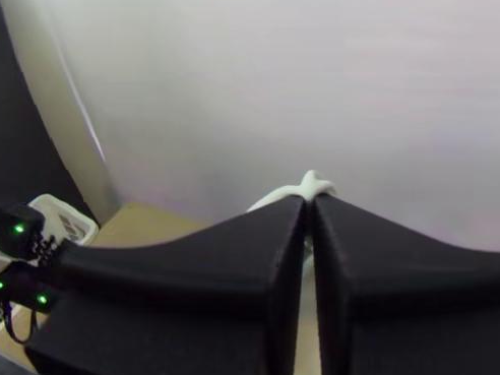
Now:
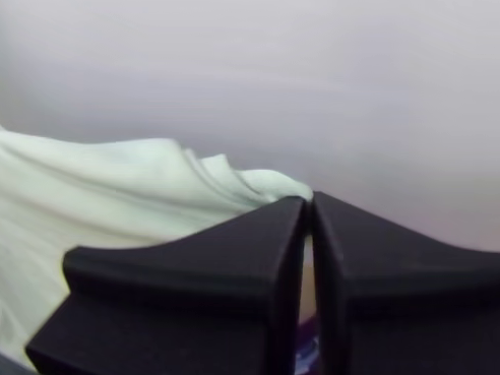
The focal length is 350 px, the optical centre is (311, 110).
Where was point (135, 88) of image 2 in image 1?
[356, 111]
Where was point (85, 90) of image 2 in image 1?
[294, 117]
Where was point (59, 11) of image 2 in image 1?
[266, 38]
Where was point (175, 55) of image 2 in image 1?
[405, 74]
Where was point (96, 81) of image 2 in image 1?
[308, 107]
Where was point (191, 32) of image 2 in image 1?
[423, 50]
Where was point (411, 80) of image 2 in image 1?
out of view
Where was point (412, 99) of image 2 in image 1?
out of view
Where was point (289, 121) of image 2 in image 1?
out of view
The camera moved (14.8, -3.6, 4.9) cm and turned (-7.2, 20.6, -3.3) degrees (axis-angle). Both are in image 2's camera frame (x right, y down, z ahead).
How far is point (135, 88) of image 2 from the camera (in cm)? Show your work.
Same point in image 1: (356, 111)
Lens distortion: too large to triangulate
Estimated depth ≈ 49.7 cm
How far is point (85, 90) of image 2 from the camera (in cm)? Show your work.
Same point in image 1: (294, 117)
Lens distortion: too large to triangulate
Estimated depth ≈ 51.5 cm
